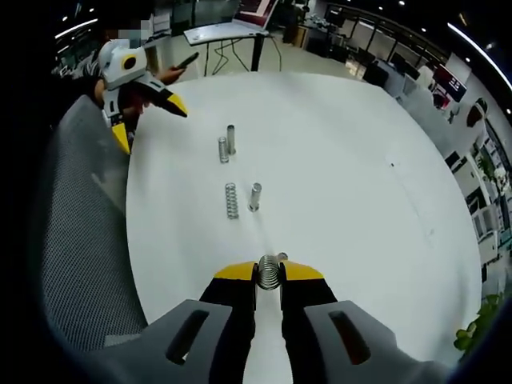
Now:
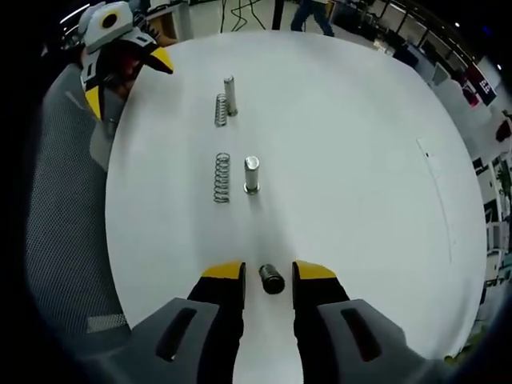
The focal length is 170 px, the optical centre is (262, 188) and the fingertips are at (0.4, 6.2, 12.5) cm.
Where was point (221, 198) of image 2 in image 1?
[233, 215]
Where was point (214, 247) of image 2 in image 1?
[230, 254]
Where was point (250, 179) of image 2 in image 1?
[254, 199]
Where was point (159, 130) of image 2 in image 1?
[173, 165]
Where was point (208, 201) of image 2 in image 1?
[222, 219]
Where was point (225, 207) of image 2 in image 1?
[236, 222]
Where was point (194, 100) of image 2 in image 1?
[199, 140]
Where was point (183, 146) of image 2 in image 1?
[196, 178]
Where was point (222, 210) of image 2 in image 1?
[233, 224]
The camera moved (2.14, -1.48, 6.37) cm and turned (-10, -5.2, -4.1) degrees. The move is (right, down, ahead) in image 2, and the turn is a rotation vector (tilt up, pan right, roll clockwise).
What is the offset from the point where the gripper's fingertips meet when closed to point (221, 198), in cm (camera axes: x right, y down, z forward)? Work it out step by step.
Match in image 1: (233, 215)
Lens distortion: small
Without the rotation = (233, 215) rotated by (10, 5.2, 4.1) degrees = (248, 183)
Disparity in x = 248 − 221 = 27 px
Pixels from centre = 248 − 262 = -14 px
Depth = (focal length × move right − pixels from centre × move ahead) / disparity = (170 × 2.14 − (-14) × 6.37) / 27 = (363.8 − (-89.18)) / 27 = 452.98 / 27 = 16.8 cm
Right of the camera = (x − centre x) × depth / focal length = (221 − 262) × 16.8 / 170 = -4.1 cm
Down from the camera = (y − centre y) × depth / focal length = (198 − 188) × 16.8 / 170 = 1.0 cm
Offset = (right, down, depth) − fingertips = (-4.1, 1.0, 16.8) − (0.4, 6.2, 12.5) = (-4.5, -5.2, 4.3) cm
Would the fingertips close on that exact spot? no
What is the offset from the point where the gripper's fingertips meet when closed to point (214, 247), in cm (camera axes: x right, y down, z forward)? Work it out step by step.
Match in image 1: (230, 254)
Lens distortion: small
Without the rotation = (230, 254) rotated by (10, 5.2, 4.1) degrees = (244, 219)
Disparity in x = 244 − 214 = 30 px
Pixels from centre = 244 − 262 = -18 px
Depth = (focal length × move right − pixels from centre × move ahead) / disparity = (170 × 2.14 − (-18) × 6.37) / 30 = (363.8 − (-114.66)) / 30 = 478.46 / 30 = 15.9 cm
Right of the camera ≈ -4.9 cm
Down from the camera ≈ 6.0 cm
Offset = (right, down, depth) − fingertips = (-4.9, 6.0, 15.9) − (0.4, 6.2, 12.5) = (-5.3, -0.2, 3.4) cm
Would the fingertips close on that exact spot? no
